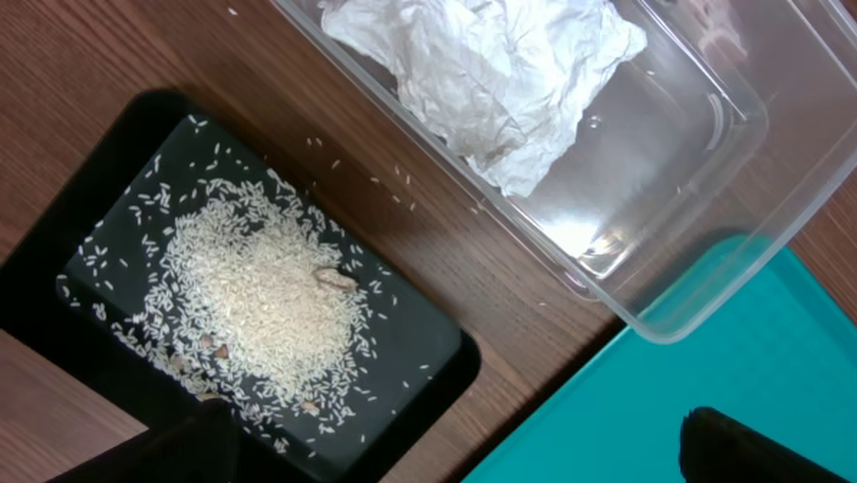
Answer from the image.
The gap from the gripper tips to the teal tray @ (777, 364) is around 38.6 cm.
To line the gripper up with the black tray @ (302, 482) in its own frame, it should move 12.4 cm left and 24.4 cm down.
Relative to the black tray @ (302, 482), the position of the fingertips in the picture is higher.
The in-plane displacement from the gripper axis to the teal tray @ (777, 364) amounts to 25.8 cm right and 17.0 cm down.
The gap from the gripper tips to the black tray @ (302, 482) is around 32.7 cm.
